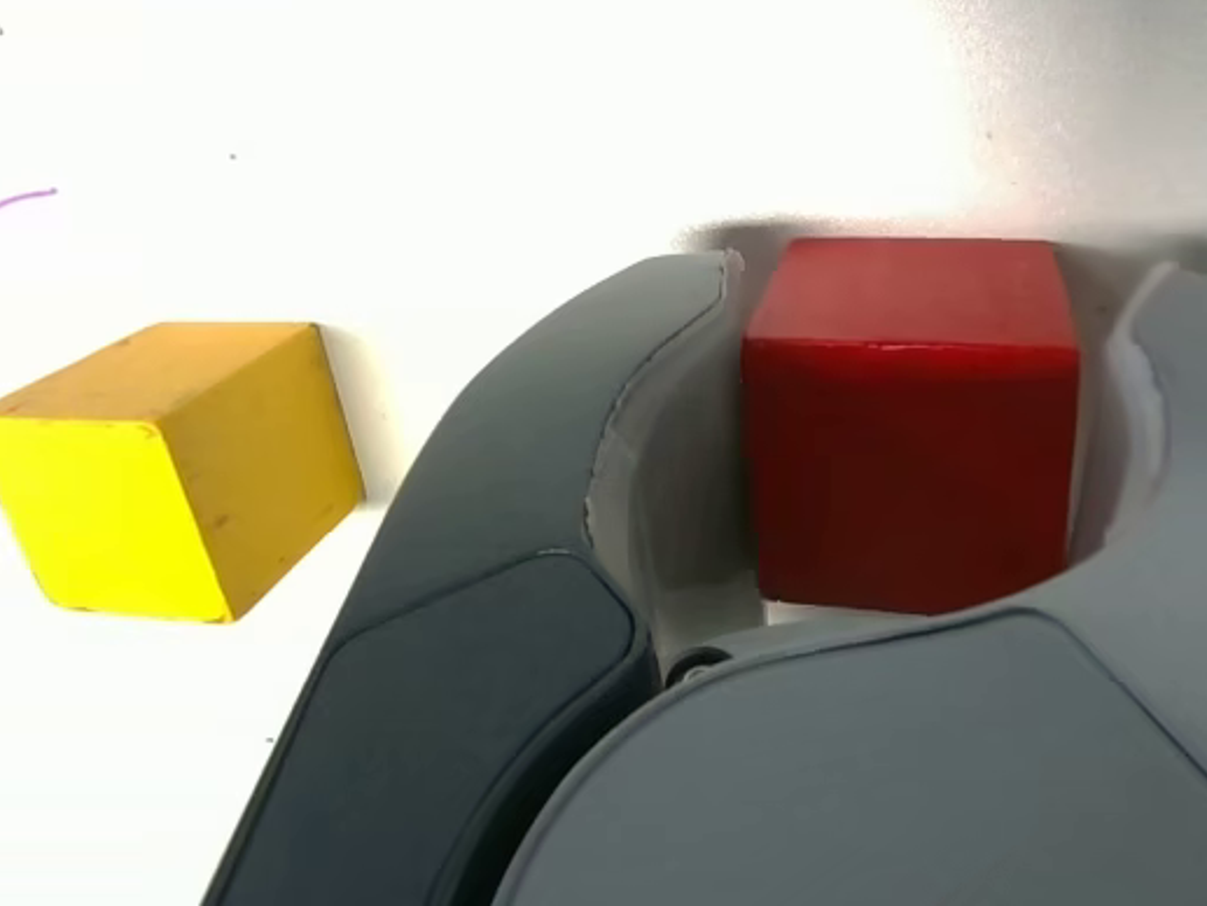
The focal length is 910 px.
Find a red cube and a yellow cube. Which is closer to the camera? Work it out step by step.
Red cube: at (911, 419), depth ≈ 11.2 cm
Yellow cube: at (169, 463), depth ≈ 14.3 cm
Comparison: 11.2 < 14.3
Closer to the camera: red cube
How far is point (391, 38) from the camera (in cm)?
14.9
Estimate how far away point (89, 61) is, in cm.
16.3
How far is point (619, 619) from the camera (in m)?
0.069
